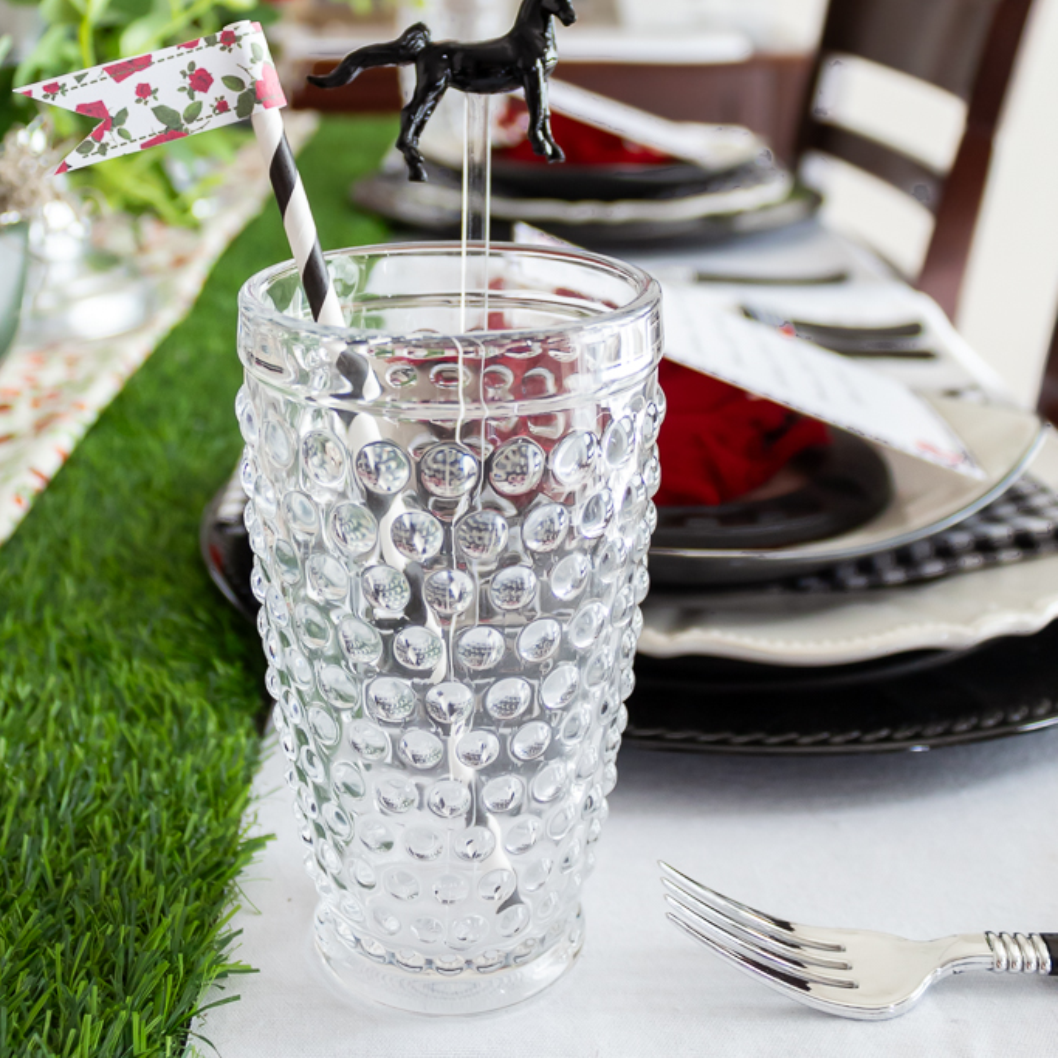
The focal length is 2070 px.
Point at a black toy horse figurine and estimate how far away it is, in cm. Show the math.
Location: (473, 67)
Opposite edges: (318, 85), (572, 22)
Size in the image = sqrt((572 - 318)^2 + (85 - 22)^2) = 262 px
True size ≈ 5.2 cm
Distance from the camera = focal length * true size / size in the image = 2070 * 5.2 / 262 = 41.1 cm
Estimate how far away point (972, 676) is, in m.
0.474
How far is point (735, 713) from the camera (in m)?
0.465
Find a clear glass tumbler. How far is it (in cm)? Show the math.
Location: (453, 598)
Opposite edges: (446, 1010), (453, 250)
Size in the image = sqrt((453 - 446)^2 + (1010 - 250)^2) = 760 px
True size ≈ 15.1 cm
Distance from the camera = focal length * true size / size in the image = 2070 * 15.1 / 760 = 41.1 cm
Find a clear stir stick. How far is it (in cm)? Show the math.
Location: (474, 202)
Opposite edges: (465, 329), (477, 93)
Size in the image = sqrt((477 - 465)^2 + (329 - 93)^2) = 236 px
True size ≈ 4.8 cm
Distance from the camera = focal length * true size / size in the image = 2070 * 4.8 / 236 = 42.1 cm
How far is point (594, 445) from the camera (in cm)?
40.7
